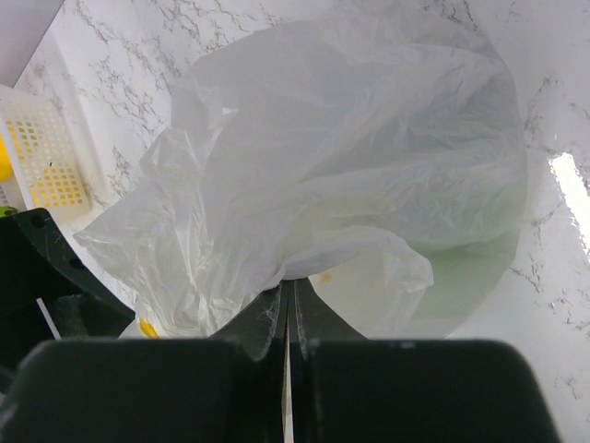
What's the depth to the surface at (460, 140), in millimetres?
274 millimetres.
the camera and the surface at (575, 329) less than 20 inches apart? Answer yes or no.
Yes.
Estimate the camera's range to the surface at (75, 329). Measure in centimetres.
20.4 centimetres.
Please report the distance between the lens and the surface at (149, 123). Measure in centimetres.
48.1 centimetres.
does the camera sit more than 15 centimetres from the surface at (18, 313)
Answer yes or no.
Yes.
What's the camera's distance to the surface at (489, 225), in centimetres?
28.1 centimetres.
